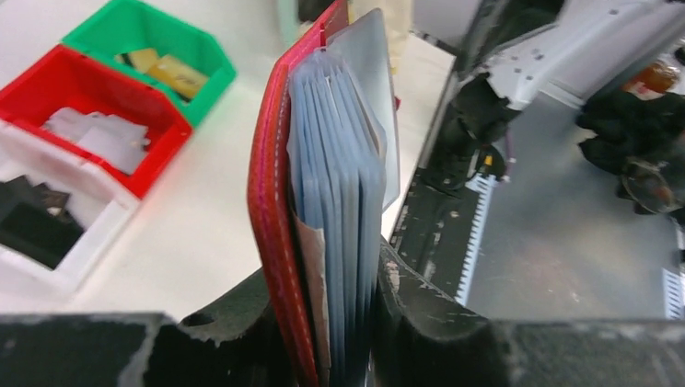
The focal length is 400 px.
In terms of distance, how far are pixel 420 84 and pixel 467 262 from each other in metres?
0.34

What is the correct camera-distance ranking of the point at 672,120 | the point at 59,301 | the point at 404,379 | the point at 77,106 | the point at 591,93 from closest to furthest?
1. the point at 404,379
2. the point at 59,301
3. the point at 77,106
4. the point at 672,120
5. the point at 591,93

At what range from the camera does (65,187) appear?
0.47 meters

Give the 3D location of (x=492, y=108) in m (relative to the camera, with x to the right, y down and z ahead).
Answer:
(0.205, -0.117, 0.543)

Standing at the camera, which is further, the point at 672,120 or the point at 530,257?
the point at 672,120

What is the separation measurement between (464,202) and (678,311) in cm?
40.2

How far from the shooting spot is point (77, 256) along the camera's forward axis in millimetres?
412

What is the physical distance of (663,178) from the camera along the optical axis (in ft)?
2.25

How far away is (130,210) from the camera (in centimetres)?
45.9

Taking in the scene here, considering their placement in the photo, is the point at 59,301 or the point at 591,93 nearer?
the point at 59,301

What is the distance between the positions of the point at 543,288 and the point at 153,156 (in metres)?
0.58

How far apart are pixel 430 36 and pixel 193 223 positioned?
609mm

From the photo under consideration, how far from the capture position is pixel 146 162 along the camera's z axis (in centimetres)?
47.0

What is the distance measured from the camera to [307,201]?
6.1cm

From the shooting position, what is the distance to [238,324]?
0.07 metres

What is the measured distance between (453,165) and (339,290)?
23.78 inches

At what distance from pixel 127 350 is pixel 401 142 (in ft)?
2.10

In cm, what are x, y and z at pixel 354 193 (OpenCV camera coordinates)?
(0.2, 0.0, 6.4)

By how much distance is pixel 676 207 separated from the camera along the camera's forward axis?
27.28 inches

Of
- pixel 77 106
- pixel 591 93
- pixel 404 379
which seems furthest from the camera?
pixel 591 93

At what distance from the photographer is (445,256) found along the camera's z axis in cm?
57.6

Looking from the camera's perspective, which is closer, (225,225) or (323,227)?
(323,227)

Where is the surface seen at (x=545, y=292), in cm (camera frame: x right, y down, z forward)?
(30.5, 14.9, 59.6)
